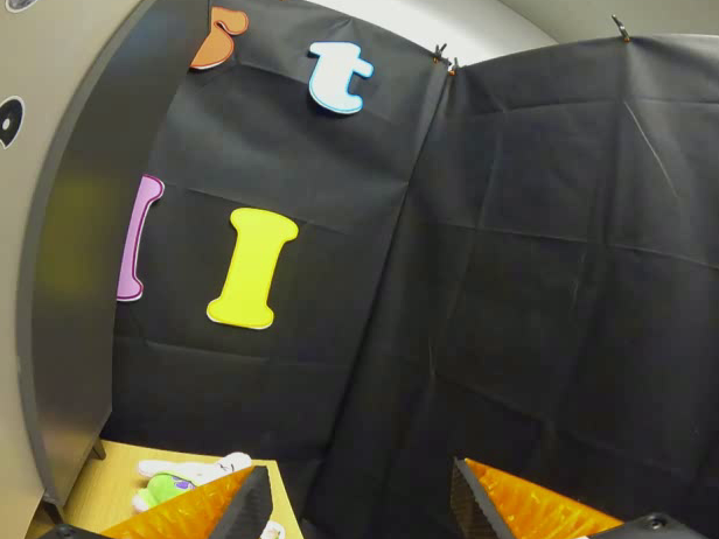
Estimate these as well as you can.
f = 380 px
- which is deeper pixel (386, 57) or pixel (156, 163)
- I think pixel (386, 57).
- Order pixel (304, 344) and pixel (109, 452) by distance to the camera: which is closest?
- Pixel (109, 452) is the nearer one.
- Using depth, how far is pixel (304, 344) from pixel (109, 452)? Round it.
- Roughly 23 inches in a straight line.
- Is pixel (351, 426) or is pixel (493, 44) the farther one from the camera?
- It would be pixel (493, 44).
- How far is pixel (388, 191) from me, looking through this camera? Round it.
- I'd estimate 40 inches.
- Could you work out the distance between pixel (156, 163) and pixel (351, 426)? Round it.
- Roughly 37 inches in a straight line.
